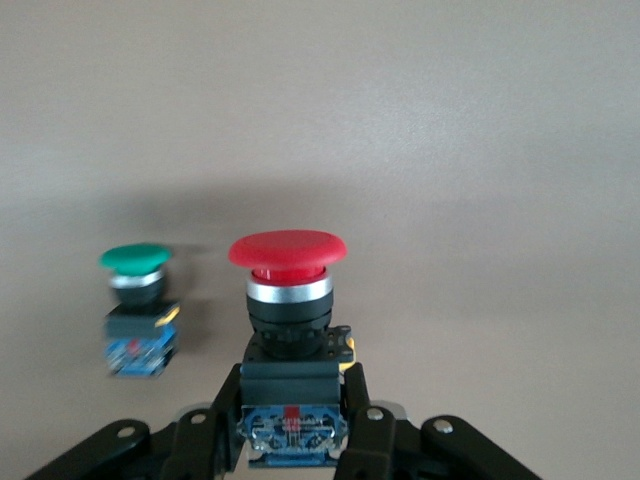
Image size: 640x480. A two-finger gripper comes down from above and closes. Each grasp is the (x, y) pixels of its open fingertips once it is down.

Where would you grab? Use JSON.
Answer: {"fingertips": [[103, 303], [194, 308]]}

